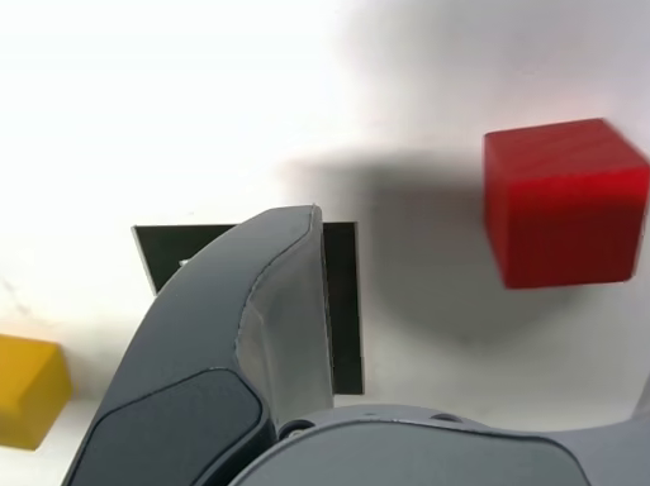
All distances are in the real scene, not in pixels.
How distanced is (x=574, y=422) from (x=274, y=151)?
0.21 metres

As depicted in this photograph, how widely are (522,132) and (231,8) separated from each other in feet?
0.35

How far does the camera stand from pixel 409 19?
0.16 m

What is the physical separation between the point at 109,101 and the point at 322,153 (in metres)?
0.08

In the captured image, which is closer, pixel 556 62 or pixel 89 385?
pixel 556 62

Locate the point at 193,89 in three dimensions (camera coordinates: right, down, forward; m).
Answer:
(-0.048, -0.056, 0.180)

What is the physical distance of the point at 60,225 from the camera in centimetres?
21.8

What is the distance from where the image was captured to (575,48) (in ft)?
0.53

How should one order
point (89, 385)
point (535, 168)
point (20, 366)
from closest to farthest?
1. point (535, 168)
2. point (20, 366)
3. point (89, 385)

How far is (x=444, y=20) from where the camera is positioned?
16.0 cm

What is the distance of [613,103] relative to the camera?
16.9cm

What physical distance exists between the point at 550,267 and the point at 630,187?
33mm

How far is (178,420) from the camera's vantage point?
0.221 feet

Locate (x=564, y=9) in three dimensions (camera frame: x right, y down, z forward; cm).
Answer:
(7.4, -7.2, 15.5)

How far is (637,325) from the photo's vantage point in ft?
0.72

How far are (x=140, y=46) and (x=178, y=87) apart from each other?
0.060 ft

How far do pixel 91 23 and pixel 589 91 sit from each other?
6.74 inches

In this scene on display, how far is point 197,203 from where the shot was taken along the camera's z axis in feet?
0.67

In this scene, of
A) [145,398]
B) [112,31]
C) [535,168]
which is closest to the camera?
[145,398]

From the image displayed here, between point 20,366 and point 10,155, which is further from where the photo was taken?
point 20,366

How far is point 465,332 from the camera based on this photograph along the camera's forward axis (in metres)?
0.23

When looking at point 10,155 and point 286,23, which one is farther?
point 10,155

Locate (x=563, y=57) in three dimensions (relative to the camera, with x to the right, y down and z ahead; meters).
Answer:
(0.077, -0.060, 0.162)
